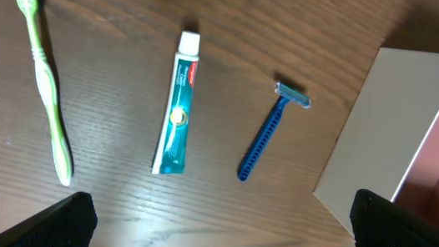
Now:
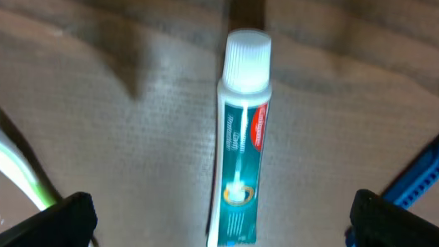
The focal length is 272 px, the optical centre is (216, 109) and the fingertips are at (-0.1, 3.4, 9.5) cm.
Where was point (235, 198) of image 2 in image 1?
[176, 118]
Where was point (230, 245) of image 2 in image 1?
[167, 172]
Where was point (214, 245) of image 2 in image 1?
[157, 168]
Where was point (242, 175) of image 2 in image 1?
[181, 102]
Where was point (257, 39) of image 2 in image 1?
[194, 33]
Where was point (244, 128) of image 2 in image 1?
[186, 72]
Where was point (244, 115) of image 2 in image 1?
[186, 65]
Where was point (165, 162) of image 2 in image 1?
[138, 102]
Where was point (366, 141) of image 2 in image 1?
[244, 101]
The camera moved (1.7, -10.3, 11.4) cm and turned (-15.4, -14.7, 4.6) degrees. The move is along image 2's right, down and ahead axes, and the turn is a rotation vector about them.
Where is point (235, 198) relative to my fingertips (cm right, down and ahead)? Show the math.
Match in image 1: (176, 118)
Lens distortion: small
Without the rotation = (176, 118) rotated by (15.4, 14.7, -4.6) degrees = (244, 44)
Shift in y = 44 - 198 = -154 px
Pixels from centre = 44 - 109 = -65 px
Depth = (focal length * move down - pixels from centre * move ahead) / shift = (272 * (-10.3) - (-65) * 11.4) / (-154) = (-2801.6 - (-741)) / (-154) = -2060.6 / (-154) = 13.4 cm
Right of the camera = (x - centre x) * depth / focal length = (235 - 216) * 13.4 / 272 = 0.9 cm
Down from the camera = (y - centre y) * depth / focal length = (198 - 109) * 13.4 / 272 = 4.4 cm
Offset = (right, down, depth) - fingertips = (0.9, 4.4, 13.4) - (-0.1, 3.4, 9.5) = (1.0, 1.0, 3.9) cm
Between the fingers? no
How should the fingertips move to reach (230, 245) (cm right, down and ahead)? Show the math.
Match in image 1: (167, 172)
Lens distortion: small
Without the rotation = (167, 172) rotated by (15.4, 14.7, -4.6) degrees = (240, 98)
Shift in y = 98 - 245 = -147 px
Pixels from centre = 98 - 109 = -11 px
Depth = (focal length * move down - pixels from centre * move ahead) / shift = (272 * (-10.3) - (-11) * 11.4) / (-147) = (-2801.6 - (-125.4)) / (-147) = -2676.2 / (-147) = 18.2 cm
Right of the camera = (x - centre x) * depth / focal length = (230 - 216) * 18.2 / 272 = 0.9 cm
Down from the camera = (y - centre y) * depth / focal length = (245 - 109) * 18.2 / 272 = 9.1 cm
Offset = (right, down, depth) - fingertips = (0.9, 9.1, 18.2) - (-0.1, 3.4, 9.5) = (1.0, 5.7, 8.7) cm
Between the fingers? no
